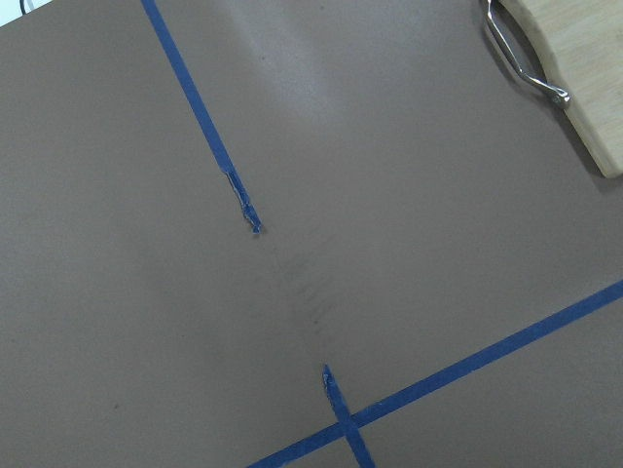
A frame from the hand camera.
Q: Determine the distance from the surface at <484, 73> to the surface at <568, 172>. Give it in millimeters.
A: It's about 94 mm.
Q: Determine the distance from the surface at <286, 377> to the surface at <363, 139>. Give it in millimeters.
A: It's about 180 mm.
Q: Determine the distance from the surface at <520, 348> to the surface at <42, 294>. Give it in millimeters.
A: It's about 346 mm.
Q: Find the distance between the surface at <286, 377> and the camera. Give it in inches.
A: Looks like 12.5 in.
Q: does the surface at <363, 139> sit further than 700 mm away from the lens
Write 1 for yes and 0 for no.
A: 0
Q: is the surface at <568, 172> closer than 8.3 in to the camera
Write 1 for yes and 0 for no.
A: 0
